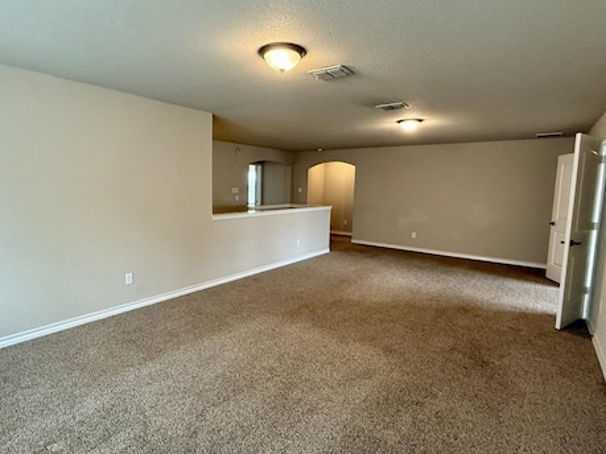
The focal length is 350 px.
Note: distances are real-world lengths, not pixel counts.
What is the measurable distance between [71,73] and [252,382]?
3.00 metres

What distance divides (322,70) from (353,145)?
5.28 meters

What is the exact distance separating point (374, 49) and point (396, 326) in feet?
8.61

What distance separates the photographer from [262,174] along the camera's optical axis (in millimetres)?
9052

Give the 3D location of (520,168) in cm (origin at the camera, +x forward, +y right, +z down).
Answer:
(690, 396, -110)

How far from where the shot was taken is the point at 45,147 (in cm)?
287

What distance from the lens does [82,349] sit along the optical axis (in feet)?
9.19

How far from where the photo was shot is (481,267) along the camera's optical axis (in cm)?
677

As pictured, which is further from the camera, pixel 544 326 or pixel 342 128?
pixel 342 128

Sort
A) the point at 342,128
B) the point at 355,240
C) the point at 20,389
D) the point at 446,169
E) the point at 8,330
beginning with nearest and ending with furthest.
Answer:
the point at 20,389 → the point at 8,330 → the point at 342,128 → the point at 446,169 → the point at 355,240

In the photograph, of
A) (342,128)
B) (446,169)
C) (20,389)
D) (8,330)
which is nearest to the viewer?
(20,389)

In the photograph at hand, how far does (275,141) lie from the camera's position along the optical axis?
23.9 ft

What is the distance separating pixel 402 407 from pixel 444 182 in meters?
6.08

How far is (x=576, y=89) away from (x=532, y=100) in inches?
17.5

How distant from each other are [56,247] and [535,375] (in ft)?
13.9

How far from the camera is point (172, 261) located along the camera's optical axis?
4166 millimetres

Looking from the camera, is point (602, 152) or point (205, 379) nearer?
point (205, 379)

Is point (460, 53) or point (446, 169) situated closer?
point (460, 53)

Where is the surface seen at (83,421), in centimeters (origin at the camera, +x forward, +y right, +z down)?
(196, -133, 117)

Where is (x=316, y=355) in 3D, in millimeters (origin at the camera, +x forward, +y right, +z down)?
(2991, 89, 1091)

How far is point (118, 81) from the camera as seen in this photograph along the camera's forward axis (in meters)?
3.05

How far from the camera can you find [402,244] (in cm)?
828

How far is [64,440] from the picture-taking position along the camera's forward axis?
1809 mm
